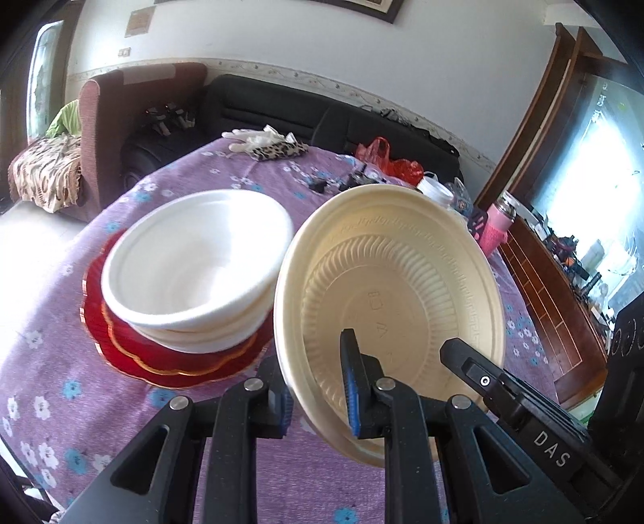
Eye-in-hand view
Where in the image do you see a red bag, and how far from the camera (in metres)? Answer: [382, 157], 1.110 m
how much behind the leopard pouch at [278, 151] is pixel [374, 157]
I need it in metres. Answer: 0.563 m
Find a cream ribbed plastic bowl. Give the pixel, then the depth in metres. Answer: [403, 274], 0.158 m
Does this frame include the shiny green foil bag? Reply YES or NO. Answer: NO
